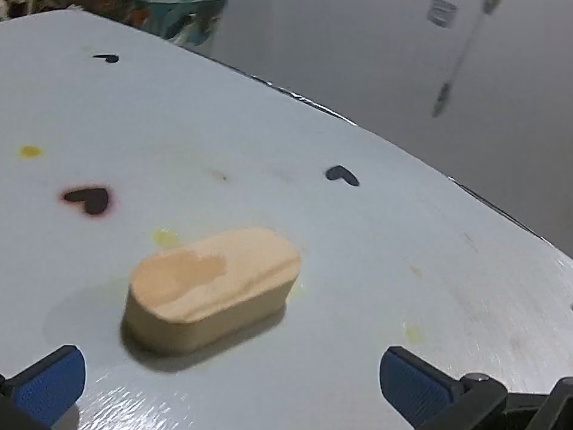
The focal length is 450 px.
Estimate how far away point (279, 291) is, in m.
0.212
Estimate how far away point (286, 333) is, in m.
0.218
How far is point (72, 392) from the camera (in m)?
0.127
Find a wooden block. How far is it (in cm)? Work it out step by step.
Position in the image: (213, 290)
Endpoints: (196, 240), (226, 336)
Size in pixels = √((226 - 196)² + (336 - 240)²) = 101 px
Actual size ≈ 4.7 cm
Distance from the camera = focal length × actual size / size in pixels = 450 × 4.7 / 101 = 20.9 cm
